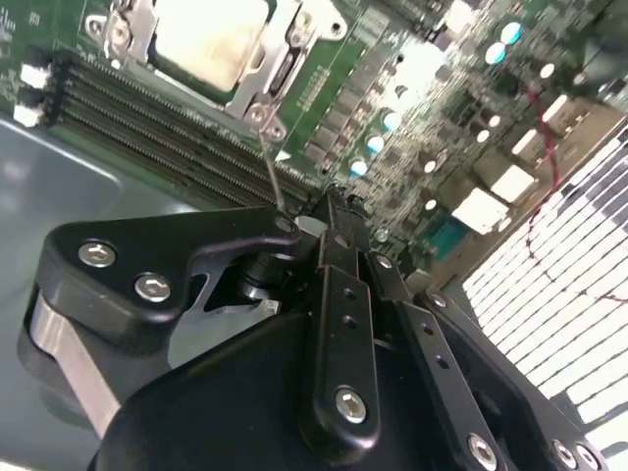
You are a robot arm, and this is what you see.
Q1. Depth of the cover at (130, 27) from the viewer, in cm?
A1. 17.0cm.

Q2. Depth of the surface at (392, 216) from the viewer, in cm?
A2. 22.2cm.

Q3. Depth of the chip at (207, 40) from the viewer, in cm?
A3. 17.0cm.

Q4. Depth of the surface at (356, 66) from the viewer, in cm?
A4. 17.9cm.

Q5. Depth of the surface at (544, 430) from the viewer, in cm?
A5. 8.2cm.

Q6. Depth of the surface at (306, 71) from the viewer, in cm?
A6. 18.2cm.

